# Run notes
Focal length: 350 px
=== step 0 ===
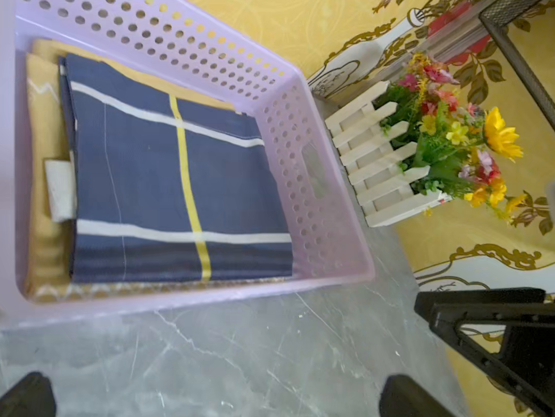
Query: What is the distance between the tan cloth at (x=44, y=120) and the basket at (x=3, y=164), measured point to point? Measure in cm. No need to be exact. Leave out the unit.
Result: 9
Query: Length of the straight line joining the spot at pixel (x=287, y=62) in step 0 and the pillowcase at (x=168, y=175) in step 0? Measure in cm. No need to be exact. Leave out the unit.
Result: 23
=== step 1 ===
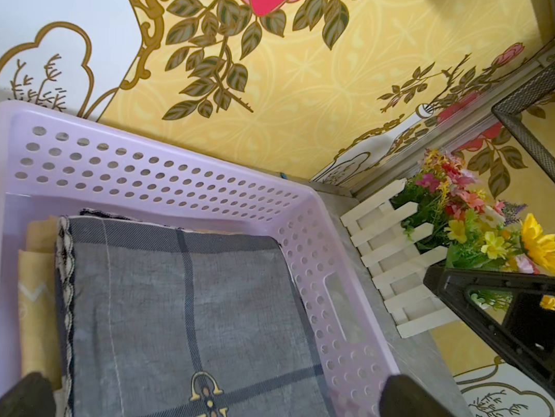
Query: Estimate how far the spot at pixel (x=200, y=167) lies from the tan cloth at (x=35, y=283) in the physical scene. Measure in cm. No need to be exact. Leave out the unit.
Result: 16
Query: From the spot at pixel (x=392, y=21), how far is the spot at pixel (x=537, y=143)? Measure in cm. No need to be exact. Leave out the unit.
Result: 35
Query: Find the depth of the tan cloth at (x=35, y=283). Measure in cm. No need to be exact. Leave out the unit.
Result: 20
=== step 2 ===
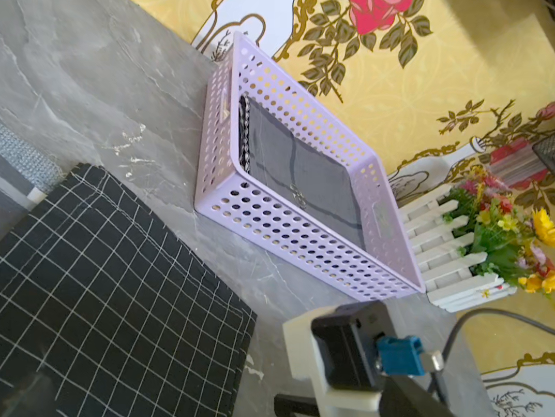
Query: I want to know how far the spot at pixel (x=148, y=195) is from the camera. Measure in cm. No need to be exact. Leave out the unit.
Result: 32
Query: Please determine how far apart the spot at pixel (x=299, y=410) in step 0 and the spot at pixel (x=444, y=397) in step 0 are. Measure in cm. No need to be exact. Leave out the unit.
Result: 35
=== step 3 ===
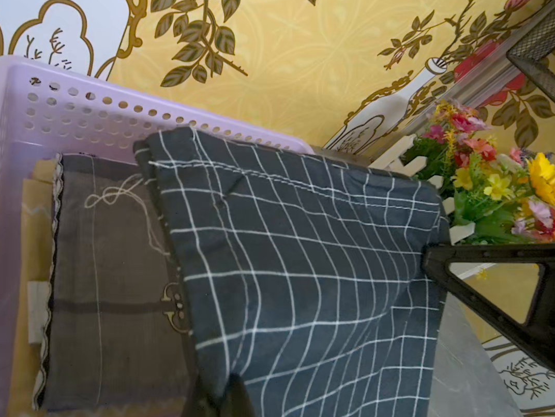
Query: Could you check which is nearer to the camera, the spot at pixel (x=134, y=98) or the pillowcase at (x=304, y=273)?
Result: pillowcase at (x=304, y=273)
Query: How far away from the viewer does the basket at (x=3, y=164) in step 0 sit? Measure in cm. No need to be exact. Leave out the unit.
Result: 13
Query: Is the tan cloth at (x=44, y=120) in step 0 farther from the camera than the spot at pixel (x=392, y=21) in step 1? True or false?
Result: false
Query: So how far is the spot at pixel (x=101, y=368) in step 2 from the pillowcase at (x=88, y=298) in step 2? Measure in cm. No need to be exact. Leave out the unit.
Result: 4
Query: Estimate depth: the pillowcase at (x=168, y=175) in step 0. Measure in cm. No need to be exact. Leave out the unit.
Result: 28
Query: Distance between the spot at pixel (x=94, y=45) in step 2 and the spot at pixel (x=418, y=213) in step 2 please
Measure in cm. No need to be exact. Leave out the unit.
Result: 70
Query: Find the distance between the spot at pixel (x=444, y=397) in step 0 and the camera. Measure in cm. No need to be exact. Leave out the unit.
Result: 59
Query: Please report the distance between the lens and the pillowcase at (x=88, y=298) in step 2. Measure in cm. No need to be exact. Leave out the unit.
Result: 23
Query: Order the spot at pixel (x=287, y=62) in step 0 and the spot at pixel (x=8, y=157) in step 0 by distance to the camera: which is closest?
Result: spot at pixel (x=8, y=157) in step 0
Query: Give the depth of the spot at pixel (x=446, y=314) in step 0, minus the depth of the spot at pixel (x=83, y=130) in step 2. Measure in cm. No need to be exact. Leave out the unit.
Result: -6
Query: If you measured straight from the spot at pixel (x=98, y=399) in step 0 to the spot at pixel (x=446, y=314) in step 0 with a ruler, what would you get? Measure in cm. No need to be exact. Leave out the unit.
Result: 22
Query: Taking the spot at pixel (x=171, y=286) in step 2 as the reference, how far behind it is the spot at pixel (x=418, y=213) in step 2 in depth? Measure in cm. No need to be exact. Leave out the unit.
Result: 52
